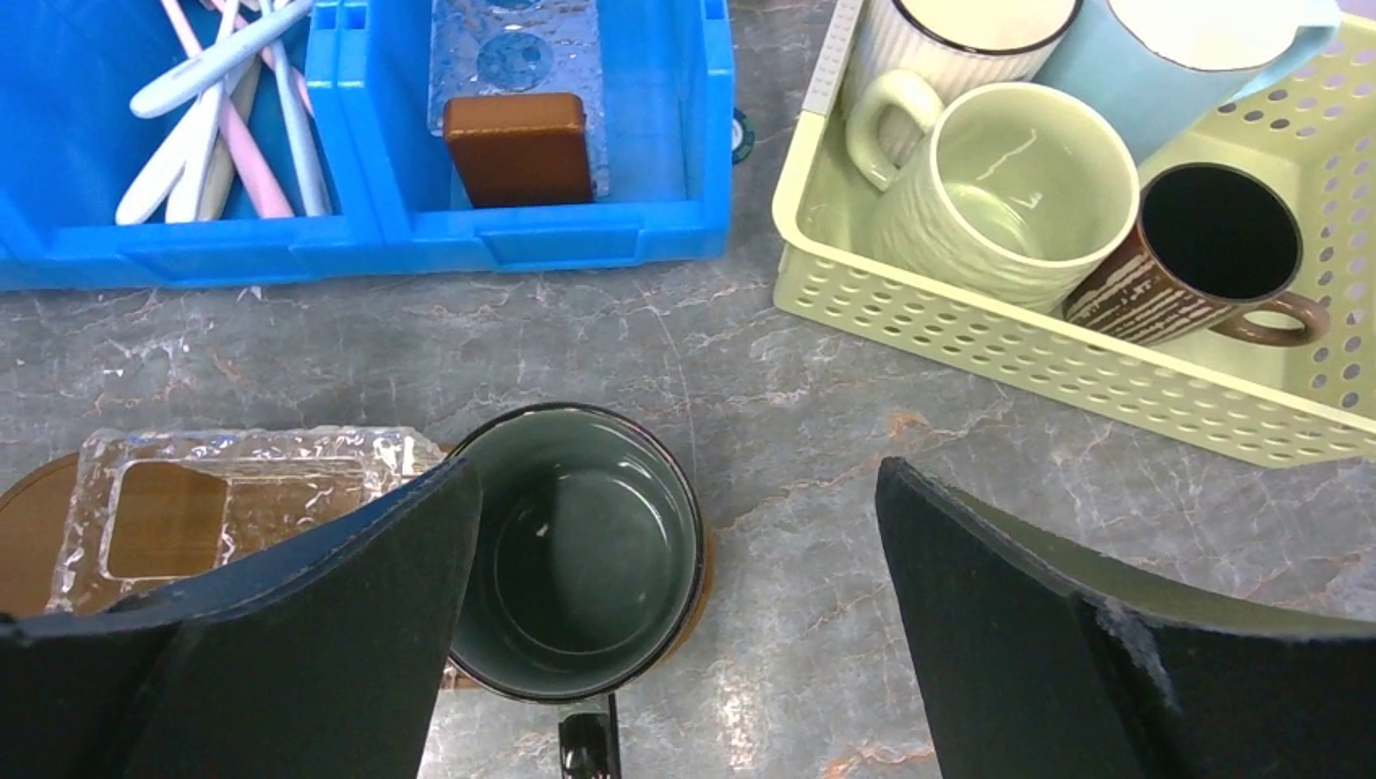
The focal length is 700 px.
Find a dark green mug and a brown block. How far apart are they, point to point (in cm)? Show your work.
Dark green mug: pixel (575, 544), depth ≈ 29.6 cm
Brown block: pixel (518, 146), depth ≈ 30.1 cm
Offset in the image plane ≈ 17.2 cm
Depth offset = 30.1 − 29.6 = 0.5 cm
Total distance = √(offset in the image plane² + depth offset²) = √(17.2² + 0.5²) = 17.2 cm
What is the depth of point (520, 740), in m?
0.300
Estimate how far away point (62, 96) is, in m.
0.309
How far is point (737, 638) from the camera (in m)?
0.317
